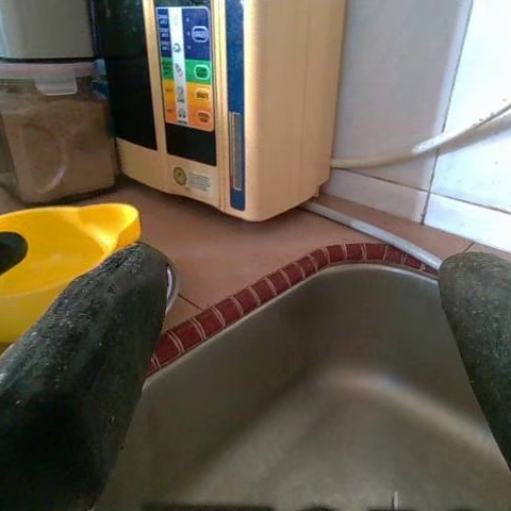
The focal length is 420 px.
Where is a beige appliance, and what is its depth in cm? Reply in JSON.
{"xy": [223, 85], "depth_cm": 35.3}
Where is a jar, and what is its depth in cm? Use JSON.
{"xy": [43, 114], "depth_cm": 41.5}
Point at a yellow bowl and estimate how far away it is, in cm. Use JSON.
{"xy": [69, 240], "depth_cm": 28.6}
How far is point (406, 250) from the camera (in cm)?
38.5
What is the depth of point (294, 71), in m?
0.364
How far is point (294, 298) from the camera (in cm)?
36.2
